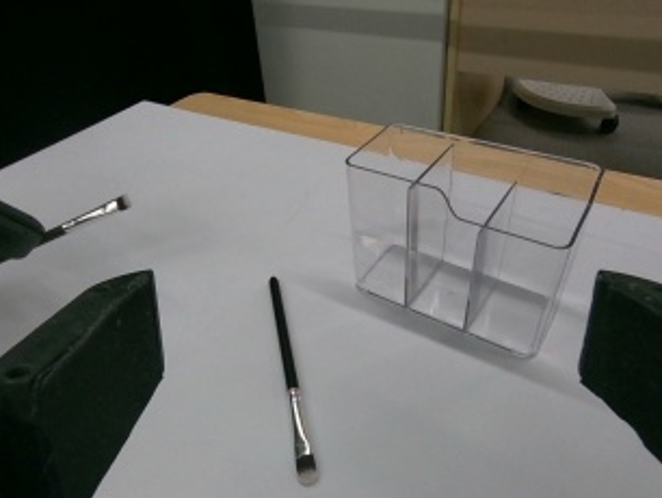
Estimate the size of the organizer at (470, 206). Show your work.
Physical size ≈ 12.5 cm
Edges: (348, 188), (567, 264)
Size in pixels = √((567 − 348)² + (264 − 188)²) = 232 px
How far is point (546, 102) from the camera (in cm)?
173.6
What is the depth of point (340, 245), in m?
0.376
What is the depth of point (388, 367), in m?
0.282
